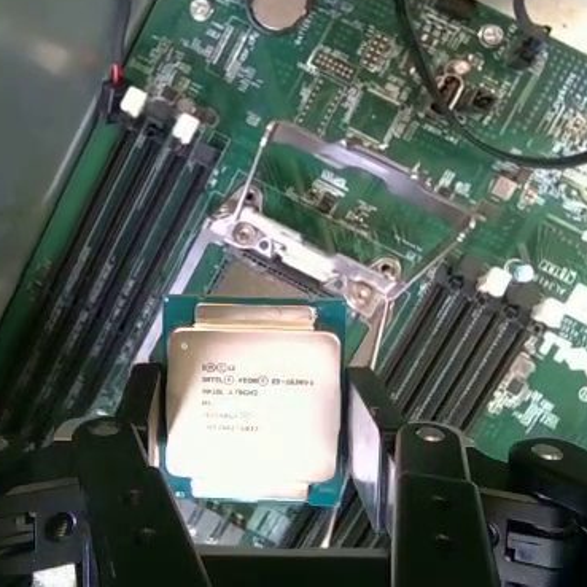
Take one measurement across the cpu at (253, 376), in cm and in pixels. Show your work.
True size ~ 4.5 cm
Endpoints: (252, 502), (255, 300)
Size in pixels = sqrt((255 - 252)**2 + (502 - 300)**2) = 202 px
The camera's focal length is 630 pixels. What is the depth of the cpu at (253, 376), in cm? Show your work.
Distance from the camera = focal length * true size / size in pixels = 630 * 4.5 / 202 = 14.0 cm
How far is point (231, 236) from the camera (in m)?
0.228
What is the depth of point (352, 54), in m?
0.224
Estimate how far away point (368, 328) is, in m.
0.228
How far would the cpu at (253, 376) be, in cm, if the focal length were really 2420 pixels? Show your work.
Distance from the camera = focal length * true size / size in pixels = 2420 * 4.5 / 202 = 53.9 cm
